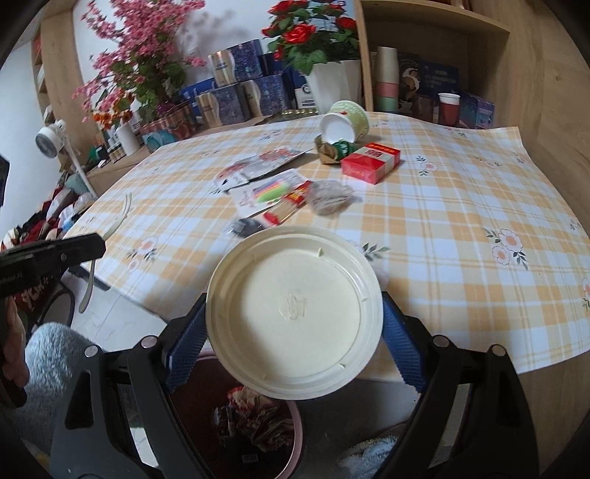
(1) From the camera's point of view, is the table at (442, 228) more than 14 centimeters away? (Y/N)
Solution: Y.
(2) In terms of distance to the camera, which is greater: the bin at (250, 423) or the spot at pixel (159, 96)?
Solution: That's the spot at pixel (159, 96).
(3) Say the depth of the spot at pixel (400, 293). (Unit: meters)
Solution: Maybe 0.172 meters.
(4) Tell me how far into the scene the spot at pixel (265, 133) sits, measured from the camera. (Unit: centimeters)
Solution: I'd estimate 53.3 centimeters.
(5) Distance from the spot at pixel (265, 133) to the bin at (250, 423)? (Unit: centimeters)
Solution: Around 63.8 centimeters.
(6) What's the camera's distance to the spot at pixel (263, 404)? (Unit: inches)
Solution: I'd estimate 12.5 inches.
